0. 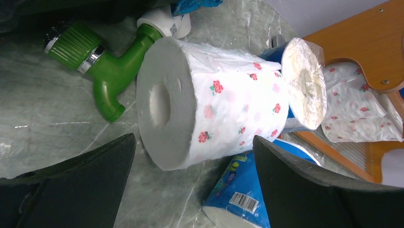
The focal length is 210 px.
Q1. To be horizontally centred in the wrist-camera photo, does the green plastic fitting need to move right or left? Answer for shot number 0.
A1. right

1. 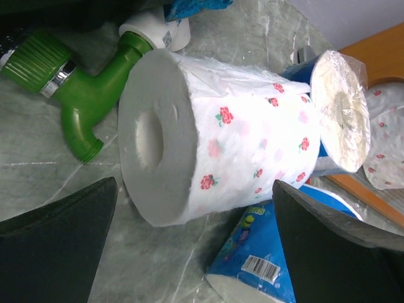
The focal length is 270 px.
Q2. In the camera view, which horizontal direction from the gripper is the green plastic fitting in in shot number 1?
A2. left

